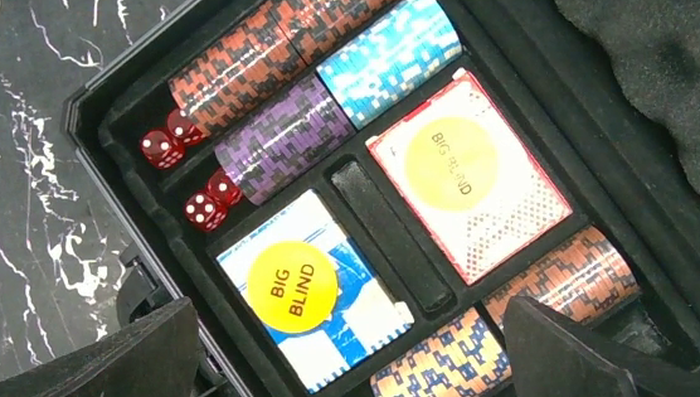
<question>Estimate the camera's range to the red deck seen at (510,223). (in m) Digits only.</question>
<answer>0.278</answer>
<question>The blue deck seen at (369,319) from the red deck seen at (510,223), distance (m)? Digits only.</question>
<answer>0.088</answer>
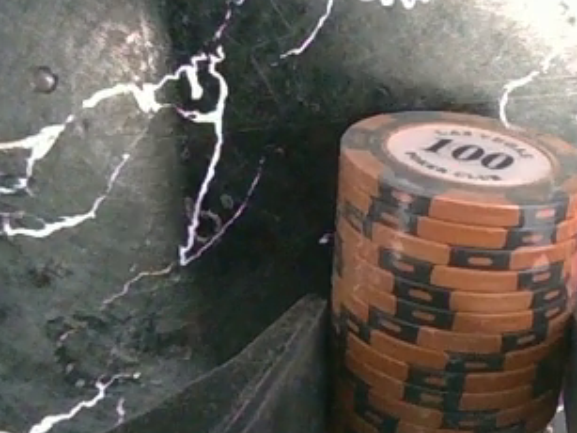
<question>Estimate the camera's range to the brown chip roll seen at (459,288). (in m) Digits only.</question>
<answer>0.115</answer>
<question>The brown chip roll seen at (459,288) from the spot at pixel (568,258), distance (m)? Digits only.</question>
<answer>0.019</answer>
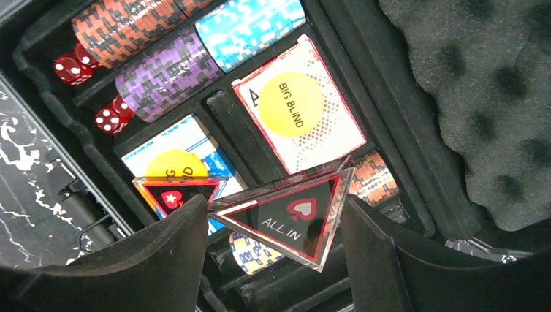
<question>Estimate the camera's range to the blue deck seen at (197,137). (in m) Digits only.</question>
<answer>0.239</answer>
<question>The red card deck seen at (313,137) from the blue deck seen at (197,137), distance (m)? Digits only.</question>
<answer>0.088</answer>
